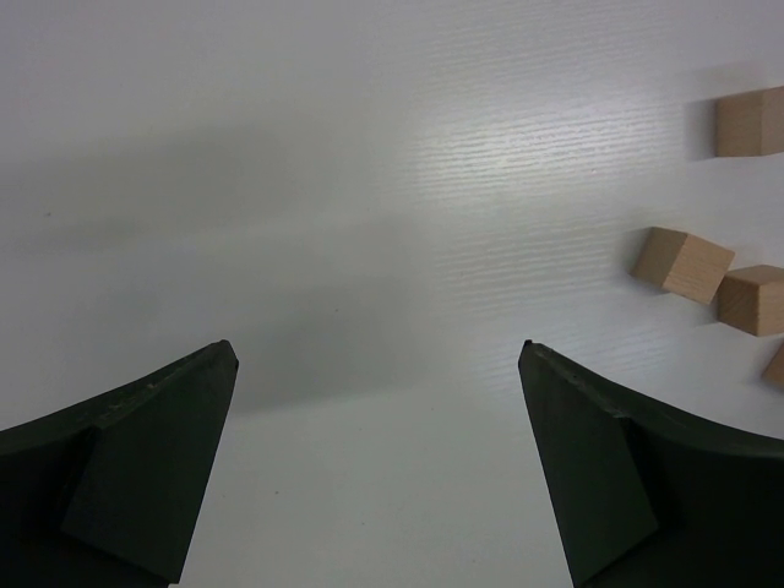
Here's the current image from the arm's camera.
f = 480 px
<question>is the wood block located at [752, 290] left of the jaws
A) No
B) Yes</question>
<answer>A</answer>
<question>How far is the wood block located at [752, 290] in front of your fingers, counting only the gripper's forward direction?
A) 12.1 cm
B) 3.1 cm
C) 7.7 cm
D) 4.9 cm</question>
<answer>C</answer>
